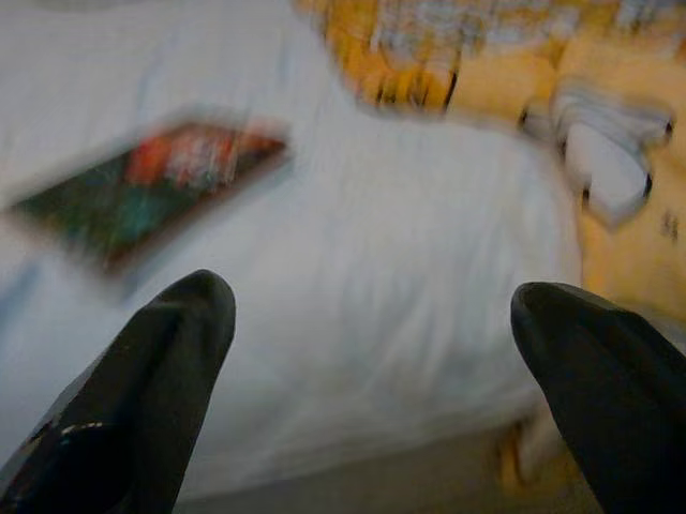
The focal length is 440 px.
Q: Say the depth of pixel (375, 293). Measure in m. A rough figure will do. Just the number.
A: 0.31
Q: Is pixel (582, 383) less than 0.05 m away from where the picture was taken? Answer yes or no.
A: no
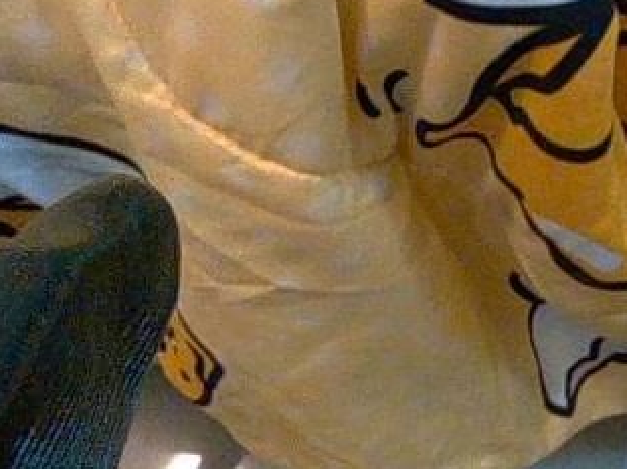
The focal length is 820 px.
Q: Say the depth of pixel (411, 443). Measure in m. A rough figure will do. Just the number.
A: 0.37
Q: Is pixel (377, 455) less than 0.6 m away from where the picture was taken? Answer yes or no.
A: yes
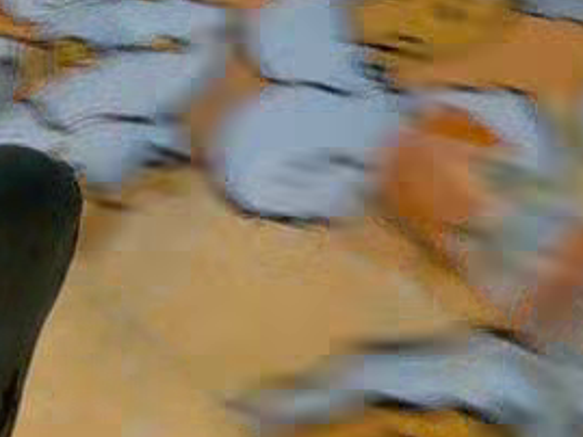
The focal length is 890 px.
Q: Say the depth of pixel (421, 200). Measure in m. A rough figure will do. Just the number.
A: 0.36
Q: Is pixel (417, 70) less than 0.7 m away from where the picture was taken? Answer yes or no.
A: yes
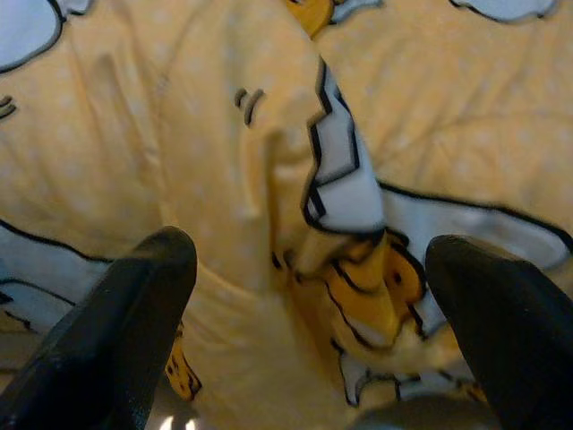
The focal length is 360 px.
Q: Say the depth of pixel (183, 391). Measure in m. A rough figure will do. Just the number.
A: 0.32
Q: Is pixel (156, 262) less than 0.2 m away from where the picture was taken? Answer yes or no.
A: yes
